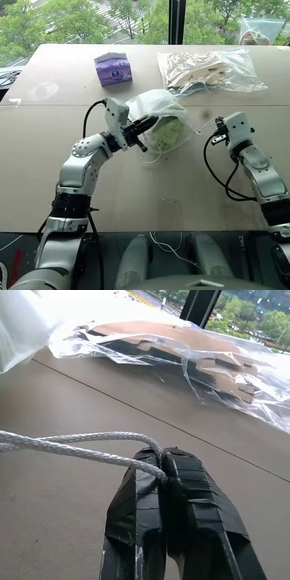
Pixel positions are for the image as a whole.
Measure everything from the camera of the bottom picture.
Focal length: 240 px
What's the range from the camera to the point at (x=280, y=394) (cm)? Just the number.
30.0

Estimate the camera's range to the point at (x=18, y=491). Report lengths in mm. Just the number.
130

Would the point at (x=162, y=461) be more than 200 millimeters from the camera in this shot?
No

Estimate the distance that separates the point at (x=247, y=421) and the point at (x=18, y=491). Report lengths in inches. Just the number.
9.3

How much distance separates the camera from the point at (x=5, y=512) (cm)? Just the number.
12.0

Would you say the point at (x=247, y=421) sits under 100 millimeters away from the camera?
No

